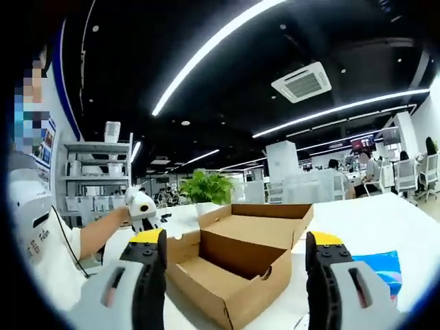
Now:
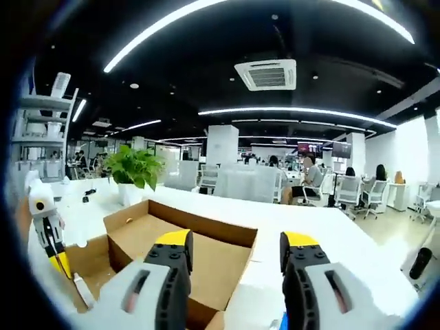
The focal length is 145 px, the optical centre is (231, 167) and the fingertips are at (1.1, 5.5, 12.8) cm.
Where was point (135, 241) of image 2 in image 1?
[225, 229]
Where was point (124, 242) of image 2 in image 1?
[217, 230]
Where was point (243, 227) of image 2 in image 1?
[299, 204]
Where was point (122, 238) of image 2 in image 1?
[214, 229]
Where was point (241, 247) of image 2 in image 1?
[299, 219]
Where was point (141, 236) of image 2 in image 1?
[230, 226]
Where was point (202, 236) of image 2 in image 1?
[273, 218]
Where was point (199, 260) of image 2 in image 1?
[270, 229]
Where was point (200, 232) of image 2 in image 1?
[271, 216]
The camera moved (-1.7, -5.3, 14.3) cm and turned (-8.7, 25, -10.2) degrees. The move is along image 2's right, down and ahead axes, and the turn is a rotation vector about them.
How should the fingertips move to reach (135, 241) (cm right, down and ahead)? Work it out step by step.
Match in image 1: (225, 229)
Lens distortion: too large to triangulate
Estimated depth ≈ 21.6 cm
Right of the camera ≈ -19.4 cm
Down from the camera ≈ 14.9 cm
Offset = (right, down, depth) − fingertips = (-19.4, 14.9, 21.6) − (1.1, 5.5, 12.8) = (-20.5, 9.4, 8.8) cm
Between the fingers? no
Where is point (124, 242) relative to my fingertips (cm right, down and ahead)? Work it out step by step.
Match in image 1: (217, 230)
Lens distortion: too large to triangulate
Estimated depth ≈ 20.4 cm
Right of the camera ≈ -21.5 cm
Down from the camera ≈ 15.1 cm
Offset = (right, down, depth) − fingertips = (-21.5, 15.1, 20.4) − (1.1, 5.5, 12.8) = (-22.6, 9.6, 7.6) cm
Between the fingers? no
